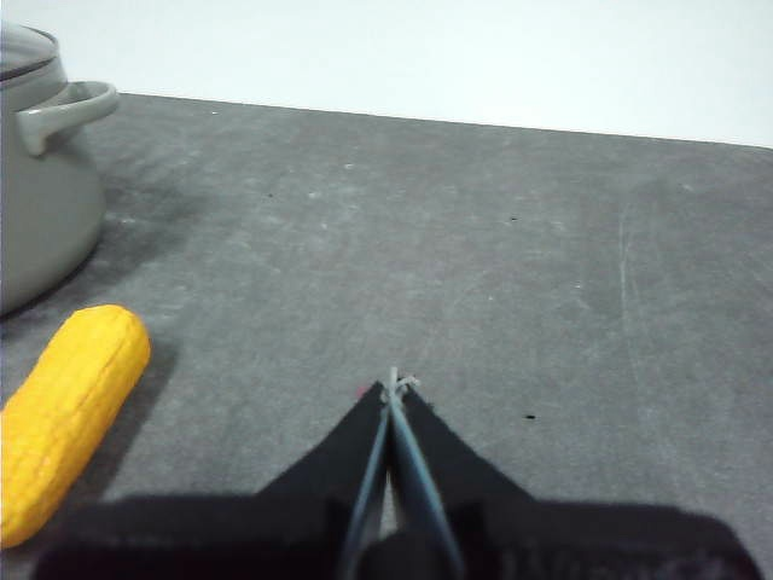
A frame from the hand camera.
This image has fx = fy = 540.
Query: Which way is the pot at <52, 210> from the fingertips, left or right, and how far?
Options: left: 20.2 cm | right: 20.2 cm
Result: left: 20.2 cm
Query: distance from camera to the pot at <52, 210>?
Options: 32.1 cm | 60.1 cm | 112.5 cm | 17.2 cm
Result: 32.1 cm
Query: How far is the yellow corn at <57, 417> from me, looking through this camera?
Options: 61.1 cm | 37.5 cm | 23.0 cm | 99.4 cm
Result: 23.0 cm
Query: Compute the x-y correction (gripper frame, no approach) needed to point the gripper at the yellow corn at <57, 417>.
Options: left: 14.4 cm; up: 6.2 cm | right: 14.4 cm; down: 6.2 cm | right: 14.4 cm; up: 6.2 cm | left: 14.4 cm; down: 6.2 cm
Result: left: 14.4 cm; down: 6.2 cm
